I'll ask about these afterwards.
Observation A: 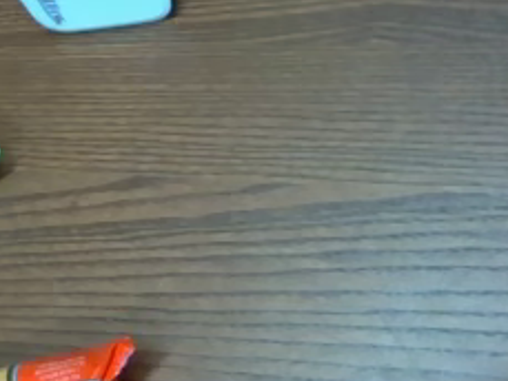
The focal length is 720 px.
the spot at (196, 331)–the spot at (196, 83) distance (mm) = 141
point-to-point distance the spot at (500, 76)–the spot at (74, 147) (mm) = 232
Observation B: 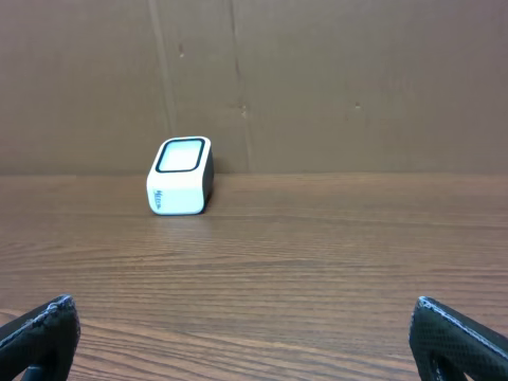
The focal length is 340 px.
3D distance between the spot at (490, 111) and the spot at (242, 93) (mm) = 389
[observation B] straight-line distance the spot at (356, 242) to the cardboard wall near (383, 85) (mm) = 272
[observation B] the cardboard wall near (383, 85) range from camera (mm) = 546
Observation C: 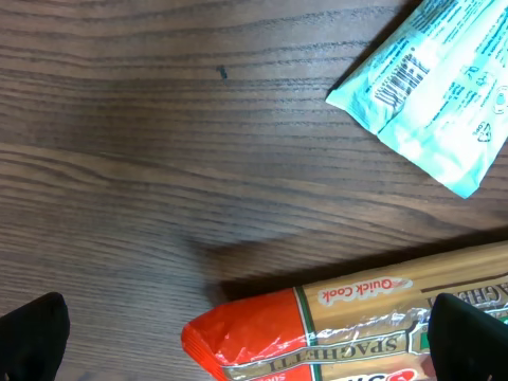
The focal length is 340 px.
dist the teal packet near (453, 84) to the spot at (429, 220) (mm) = 84
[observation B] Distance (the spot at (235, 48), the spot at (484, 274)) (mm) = 471
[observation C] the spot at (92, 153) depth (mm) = 193
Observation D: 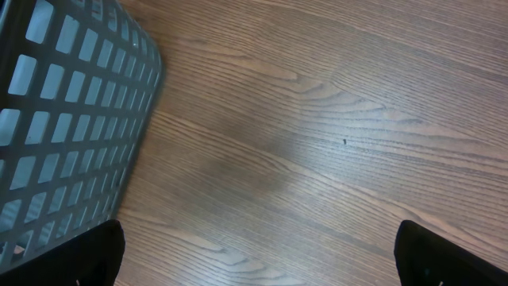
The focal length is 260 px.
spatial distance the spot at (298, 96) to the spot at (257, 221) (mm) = 197
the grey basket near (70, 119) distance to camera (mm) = 228
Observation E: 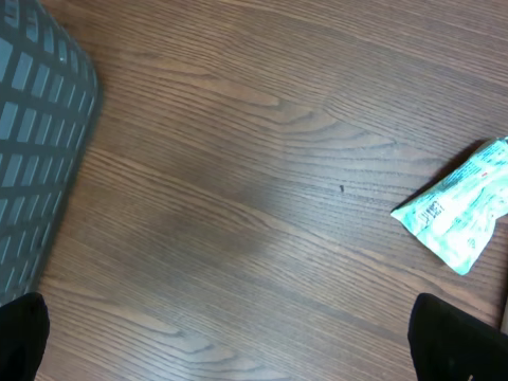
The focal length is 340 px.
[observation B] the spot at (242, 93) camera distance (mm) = 600
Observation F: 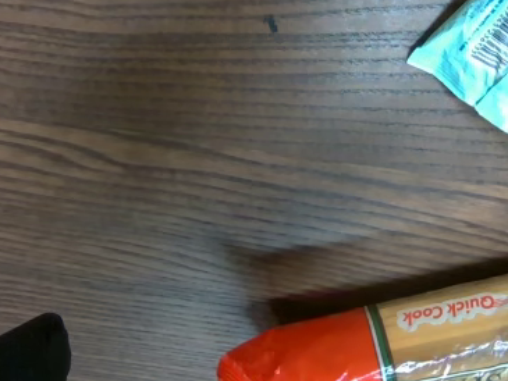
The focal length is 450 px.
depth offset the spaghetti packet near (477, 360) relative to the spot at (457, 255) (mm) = -30
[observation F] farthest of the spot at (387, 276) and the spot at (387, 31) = spot at (387, 276)
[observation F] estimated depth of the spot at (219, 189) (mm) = 206
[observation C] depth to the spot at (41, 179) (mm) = 197
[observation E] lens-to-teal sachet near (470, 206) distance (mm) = 357
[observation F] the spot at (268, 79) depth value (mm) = 187
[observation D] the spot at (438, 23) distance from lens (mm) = 356
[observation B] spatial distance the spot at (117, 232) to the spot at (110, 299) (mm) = 145
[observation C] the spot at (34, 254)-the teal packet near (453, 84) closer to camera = teal packet near (453, 84)
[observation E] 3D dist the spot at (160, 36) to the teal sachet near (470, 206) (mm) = 373
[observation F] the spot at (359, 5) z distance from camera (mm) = 174
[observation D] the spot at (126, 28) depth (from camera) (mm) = 265
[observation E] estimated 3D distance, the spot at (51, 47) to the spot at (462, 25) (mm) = 401
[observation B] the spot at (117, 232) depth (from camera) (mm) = 500
